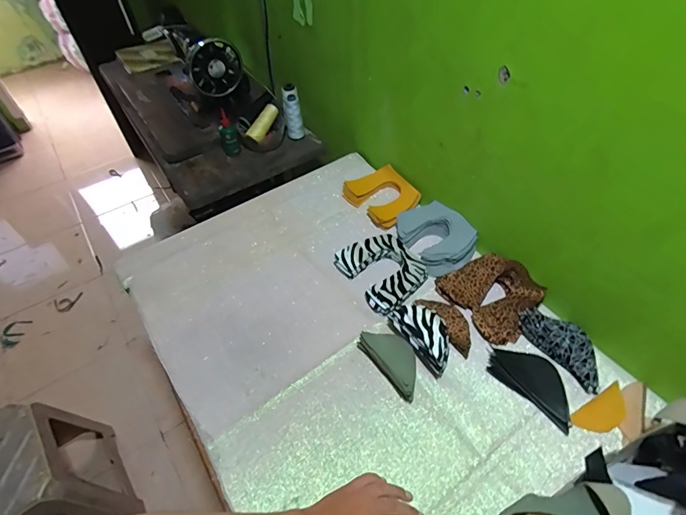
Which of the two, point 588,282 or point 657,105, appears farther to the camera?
point 588,282

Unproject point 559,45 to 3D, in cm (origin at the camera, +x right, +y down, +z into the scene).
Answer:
(27.0, -26.4, 49.6)

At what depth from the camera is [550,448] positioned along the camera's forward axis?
570 millimetres

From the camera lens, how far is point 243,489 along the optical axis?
54.5cm

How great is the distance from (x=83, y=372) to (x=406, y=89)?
58.22 inches

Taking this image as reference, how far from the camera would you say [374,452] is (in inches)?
22.54

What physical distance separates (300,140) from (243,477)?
827 millimetres

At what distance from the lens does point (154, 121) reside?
116.9 centimetres

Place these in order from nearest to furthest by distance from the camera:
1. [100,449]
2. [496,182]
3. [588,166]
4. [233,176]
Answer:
1. [588,166]
2. [496,182]
3. [233,176]
4. [100,449]

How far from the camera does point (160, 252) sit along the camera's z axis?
822mm

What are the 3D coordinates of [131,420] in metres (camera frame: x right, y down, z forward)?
(-0.722, 0.556, 1.355)

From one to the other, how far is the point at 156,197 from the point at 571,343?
6.826ft

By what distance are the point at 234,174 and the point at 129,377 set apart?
35.98 inches

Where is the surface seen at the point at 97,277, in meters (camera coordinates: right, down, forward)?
(-1.043, 0.084, 1.686)

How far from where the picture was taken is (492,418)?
0.598m

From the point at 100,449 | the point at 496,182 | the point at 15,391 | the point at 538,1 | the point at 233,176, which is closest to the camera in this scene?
the point at 538,1

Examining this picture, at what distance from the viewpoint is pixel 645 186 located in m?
0.518

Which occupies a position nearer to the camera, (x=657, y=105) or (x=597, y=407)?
(x=657, y=105)

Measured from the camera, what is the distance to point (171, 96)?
1215mm

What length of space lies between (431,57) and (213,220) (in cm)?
54.9

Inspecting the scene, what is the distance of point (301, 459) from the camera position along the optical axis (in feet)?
1.870

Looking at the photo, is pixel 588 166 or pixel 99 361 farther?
pixel 99 361

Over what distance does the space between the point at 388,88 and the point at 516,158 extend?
325 millimetres
